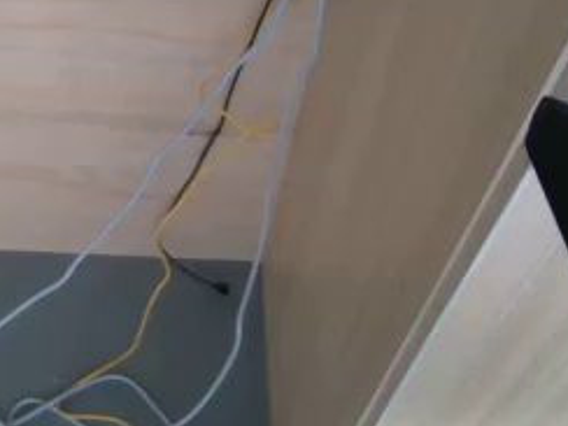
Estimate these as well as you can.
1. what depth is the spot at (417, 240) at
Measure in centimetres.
Its depth is about 64.9 centimetres.
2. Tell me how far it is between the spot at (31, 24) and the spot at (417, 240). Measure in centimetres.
About 59.6 centimetres, straight-line.
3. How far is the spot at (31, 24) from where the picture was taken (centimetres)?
About 95.9 centimetres from the camera.
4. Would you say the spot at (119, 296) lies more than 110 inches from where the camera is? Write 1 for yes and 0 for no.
0
